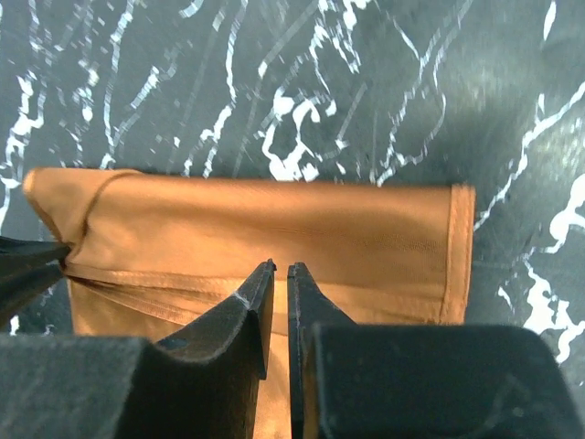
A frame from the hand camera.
What's the z-distance of pixel (170, 292) from the camera? (Unit: cm)
Approximately 23 centimetres.
Compute the depth of pixel (228, 164) in camera coordinates. (Unit: cm)
Close to 21 centimetres.
Find the distance between pixel (103, 89) and pixel (24, 76). (Unit: cm)
7 centimetres
Order pixel (0, 177) and pixel (184, 228) by distance to the camera: which is closest?
Pixel (184, 228), it seems.
